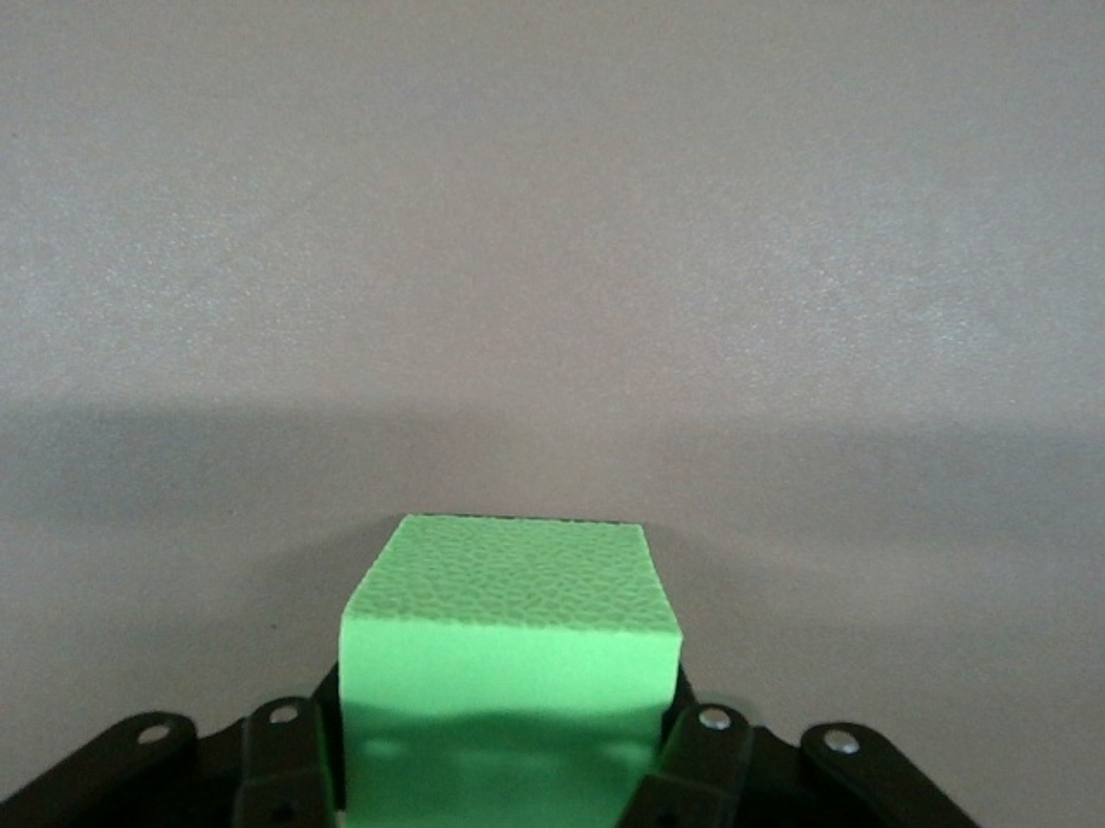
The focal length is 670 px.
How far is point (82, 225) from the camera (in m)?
0.167
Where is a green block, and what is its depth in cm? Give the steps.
Position in the image: (508, 654)
Edges: (340, 671), (675, 671)
Span in the image = 675 − 340 = 335 px
True span ≈ 5.7 cm
Depth = focal length × true span ÷ span in the image = 670 × 5.7 ÷ 335 = 11.4 cm
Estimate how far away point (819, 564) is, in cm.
17.7
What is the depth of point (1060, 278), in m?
0.172
